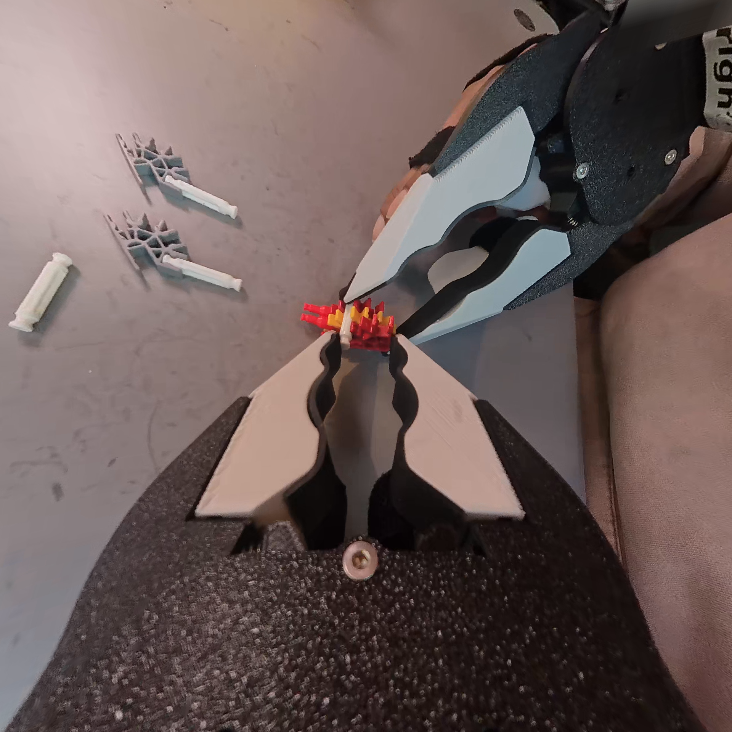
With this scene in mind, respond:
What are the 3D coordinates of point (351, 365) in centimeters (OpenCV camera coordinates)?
(-0.8, 0.0, 16.5)

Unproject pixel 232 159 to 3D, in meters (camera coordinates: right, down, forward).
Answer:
(-0.075, -0.116, 0.174)

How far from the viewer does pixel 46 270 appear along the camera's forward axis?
0.12 meters

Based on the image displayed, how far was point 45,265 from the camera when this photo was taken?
120mm

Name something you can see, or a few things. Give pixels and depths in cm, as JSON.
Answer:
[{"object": "brown cushion", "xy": [673, 396], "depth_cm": 17.0}, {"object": "grey table", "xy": [237, 79], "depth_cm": 19.2}, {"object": "loose white rod", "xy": [39, 291], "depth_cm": 11.7}]

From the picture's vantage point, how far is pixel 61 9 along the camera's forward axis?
0.16 m

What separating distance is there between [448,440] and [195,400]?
10.8 centimetres

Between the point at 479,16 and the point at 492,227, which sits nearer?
the point at 492,227

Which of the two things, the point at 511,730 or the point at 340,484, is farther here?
the point at 340,484

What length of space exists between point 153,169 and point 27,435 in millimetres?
127

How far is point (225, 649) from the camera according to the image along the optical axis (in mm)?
42

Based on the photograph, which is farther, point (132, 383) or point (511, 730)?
point (132, 383)

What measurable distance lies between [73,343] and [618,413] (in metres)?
0.29

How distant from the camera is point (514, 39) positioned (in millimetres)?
378

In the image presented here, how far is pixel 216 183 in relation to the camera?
165mm

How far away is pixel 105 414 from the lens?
11.8cm

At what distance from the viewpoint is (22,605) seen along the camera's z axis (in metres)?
0.10

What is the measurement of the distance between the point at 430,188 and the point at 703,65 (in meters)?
0.11
